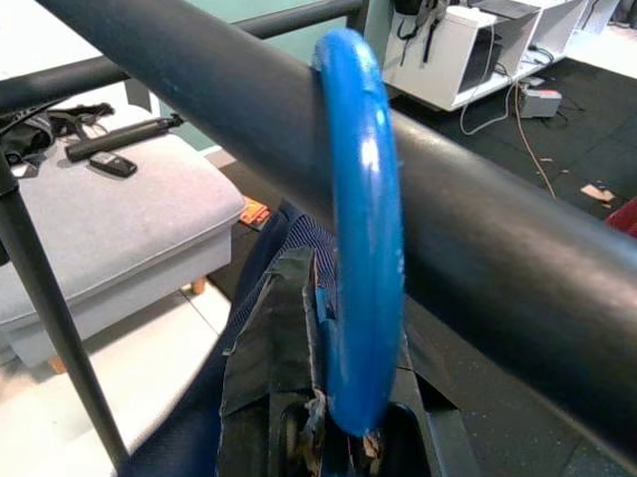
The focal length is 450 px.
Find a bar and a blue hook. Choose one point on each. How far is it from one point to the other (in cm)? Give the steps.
Bar: pixel (523, 274), depth ≈ 6.4 cm
Blue hook: pixel (363, 333), depth ≈ 5.9 cm
Gap in the image plane ≈ 2.5 cm
Depth gap = 6.4 − 5.9 = 0.5 cm
Total distance = √(gap in the image plane² + depth gap²) = √(2.5² + 0.5²) = 2.5 cm
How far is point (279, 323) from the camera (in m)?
0.075
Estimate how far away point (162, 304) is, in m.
1.127
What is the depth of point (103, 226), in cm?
82.5
